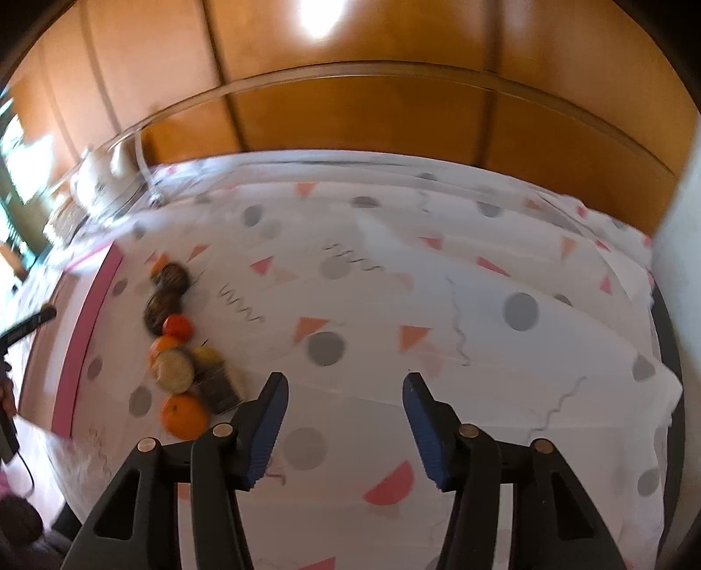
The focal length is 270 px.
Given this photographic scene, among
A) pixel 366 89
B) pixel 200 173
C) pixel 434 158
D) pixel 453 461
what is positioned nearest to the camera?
pixel 453 461

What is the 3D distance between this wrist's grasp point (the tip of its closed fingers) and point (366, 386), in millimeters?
70

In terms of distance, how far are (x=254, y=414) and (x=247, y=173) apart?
0.399 meters

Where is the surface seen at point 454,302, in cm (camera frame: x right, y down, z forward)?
(9.5, -0.3, 22.0)

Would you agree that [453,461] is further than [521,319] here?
No

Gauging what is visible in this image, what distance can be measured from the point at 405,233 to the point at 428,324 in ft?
0.305

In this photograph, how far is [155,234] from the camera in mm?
334

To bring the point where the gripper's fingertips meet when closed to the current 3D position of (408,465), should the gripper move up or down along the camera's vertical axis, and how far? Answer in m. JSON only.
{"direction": "down", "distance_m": 0.072}

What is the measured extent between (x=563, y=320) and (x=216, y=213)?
0.408 m

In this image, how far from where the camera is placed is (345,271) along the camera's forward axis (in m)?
0.259

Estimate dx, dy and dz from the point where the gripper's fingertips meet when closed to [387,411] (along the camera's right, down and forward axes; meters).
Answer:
(0.030, 0.039, 0.052)

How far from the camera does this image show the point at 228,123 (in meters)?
0.361

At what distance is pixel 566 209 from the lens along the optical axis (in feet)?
0.814

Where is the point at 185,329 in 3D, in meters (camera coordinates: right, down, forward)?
(-0.148, 0.022, 0.219)

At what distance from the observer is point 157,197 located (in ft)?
1.234

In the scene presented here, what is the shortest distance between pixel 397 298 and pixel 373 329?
3.8 cm

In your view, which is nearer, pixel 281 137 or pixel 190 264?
pixel 190 264

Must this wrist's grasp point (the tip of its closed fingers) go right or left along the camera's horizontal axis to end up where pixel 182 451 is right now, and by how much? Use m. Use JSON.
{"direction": "left", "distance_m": 0.053}

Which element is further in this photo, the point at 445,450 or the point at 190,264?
the point at 190,264

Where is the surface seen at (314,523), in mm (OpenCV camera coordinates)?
(-20, 146, 137)

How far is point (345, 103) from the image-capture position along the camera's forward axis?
30.0 cm

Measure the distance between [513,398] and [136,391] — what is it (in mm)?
336

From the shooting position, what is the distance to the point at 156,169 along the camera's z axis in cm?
45.3

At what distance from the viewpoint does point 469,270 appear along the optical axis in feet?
0.687

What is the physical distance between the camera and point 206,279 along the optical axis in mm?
273

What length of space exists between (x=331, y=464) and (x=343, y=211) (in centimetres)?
24.8

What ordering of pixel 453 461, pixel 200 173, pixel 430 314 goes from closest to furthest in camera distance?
pixel 453 461
pixel 430 314
pixel 200 173
